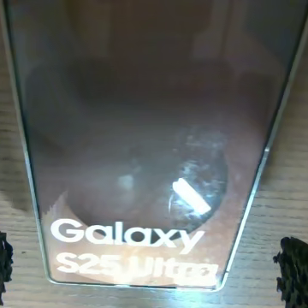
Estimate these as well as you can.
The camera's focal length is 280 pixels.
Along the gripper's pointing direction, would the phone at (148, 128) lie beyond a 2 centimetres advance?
No
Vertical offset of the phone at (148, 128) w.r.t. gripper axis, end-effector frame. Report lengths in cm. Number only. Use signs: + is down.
-4.2
